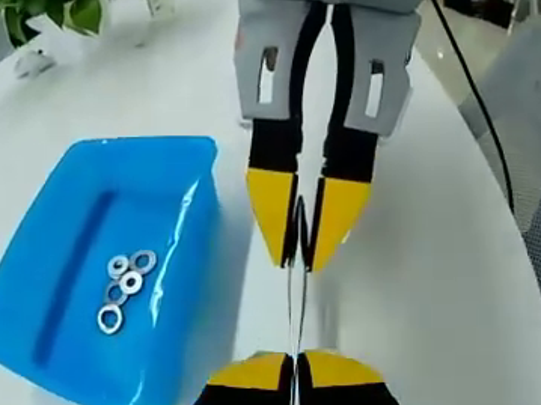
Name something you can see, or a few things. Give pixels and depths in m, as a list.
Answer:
- container (59, 253): 0.189 m
- tweezers (296, 322): 0.170 m

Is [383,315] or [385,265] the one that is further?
[385,265]

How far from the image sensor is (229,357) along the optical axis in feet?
0.517

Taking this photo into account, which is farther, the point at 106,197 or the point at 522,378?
the point at 106,197

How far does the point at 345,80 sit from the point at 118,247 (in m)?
0.181

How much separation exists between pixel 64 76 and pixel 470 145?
629 millimetres

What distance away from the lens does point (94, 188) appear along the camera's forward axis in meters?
0.231

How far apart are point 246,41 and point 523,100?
303mm

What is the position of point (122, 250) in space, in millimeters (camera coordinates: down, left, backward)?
(33, 103, -203)

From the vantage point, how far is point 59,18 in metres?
0.353

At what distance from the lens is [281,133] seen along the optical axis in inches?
5.33

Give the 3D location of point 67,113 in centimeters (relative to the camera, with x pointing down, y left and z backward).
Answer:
(-12.0, 27.5, -35.3)

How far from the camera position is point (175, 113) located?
12.66 inches

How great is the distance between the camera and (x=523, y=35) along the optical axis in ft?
0.741

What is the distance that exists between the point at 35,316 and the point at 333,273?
201 mm

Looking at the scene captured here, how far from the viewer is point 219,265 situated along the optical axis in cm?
19.8

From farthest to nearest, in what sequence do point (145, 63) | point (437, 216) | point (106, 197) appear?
1. point (145, 63)
2. point (106, 197)
3. point (437, 216)

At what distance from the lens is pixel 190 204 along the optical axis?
17.1 cm
